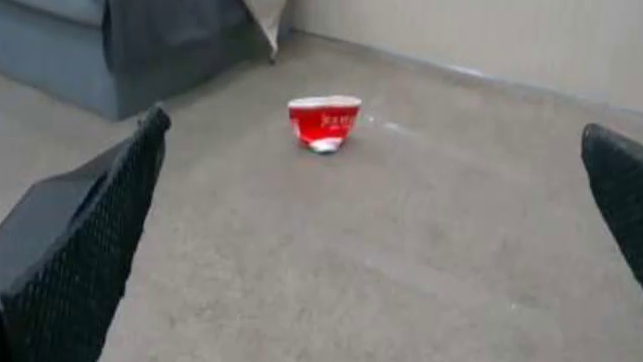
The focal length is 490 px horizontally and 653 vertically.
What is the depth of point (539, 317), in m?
0.686
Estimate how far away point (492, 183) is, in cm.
97.8
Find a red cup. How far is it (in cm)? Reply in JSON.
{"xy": [323, 120], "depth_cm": 103.0}
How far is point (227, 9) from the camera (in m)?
1.258
